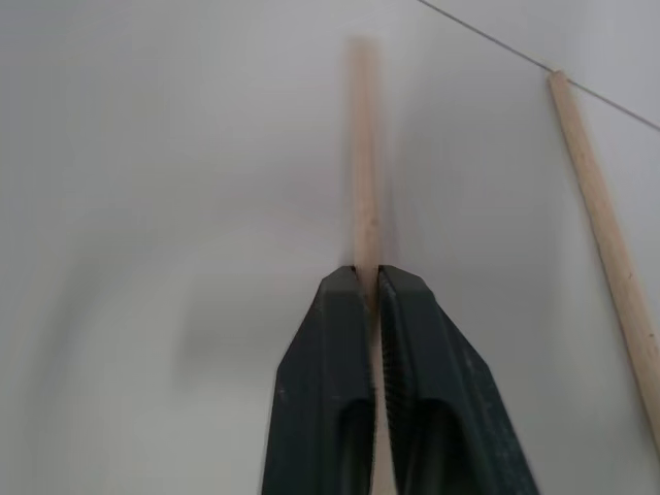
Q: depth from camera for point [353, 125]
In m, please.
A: Seen from the camera, point [353, 125] lies at a depth of 0.112 meters.
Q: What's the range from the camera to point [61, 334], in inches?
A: From the lens, point [61, 334] is about 3.8 inches away.
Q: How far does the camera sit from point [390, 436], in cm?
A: Along the camera's viewing axis, point [390, 436] is 7.5 centimeters out.
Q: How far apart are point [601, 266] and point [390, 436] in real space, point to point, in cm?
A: Straight-line distance, point [601, 266] to point [390, 436]: 8.2 centimeters.
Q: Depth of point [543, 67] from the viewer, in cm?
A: In camera coordinates, point [543, 67] has a depth of 12.8 centimeters.
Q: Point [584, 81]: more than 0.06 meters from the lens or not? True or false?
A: True.
